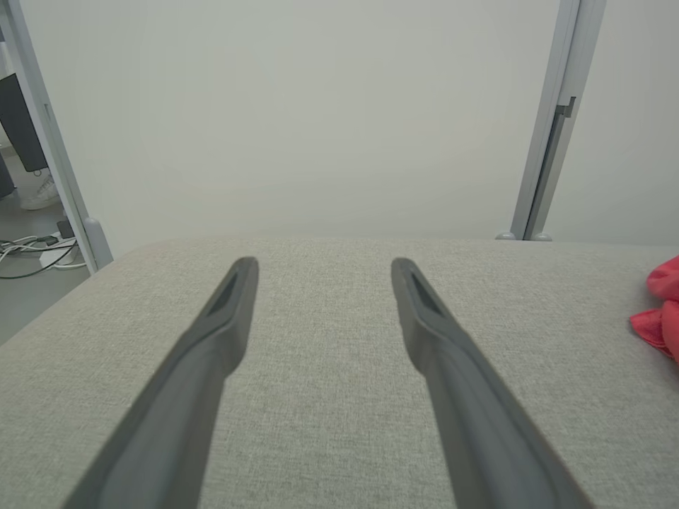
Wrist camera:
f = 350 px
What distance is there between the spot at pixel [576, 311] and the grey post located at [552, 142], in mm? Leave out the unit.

471

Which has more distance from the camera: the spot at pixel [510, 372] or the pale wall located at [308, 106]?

pale wall located at [308, 106]

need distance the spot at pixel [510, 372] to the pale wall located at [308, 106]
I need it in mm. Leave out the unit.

570

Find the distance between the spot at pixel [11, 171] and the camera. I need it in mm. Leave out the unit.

1758

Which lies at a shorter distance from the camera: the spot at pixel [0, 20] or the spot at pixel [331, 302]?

spot at pixel [331, 302]

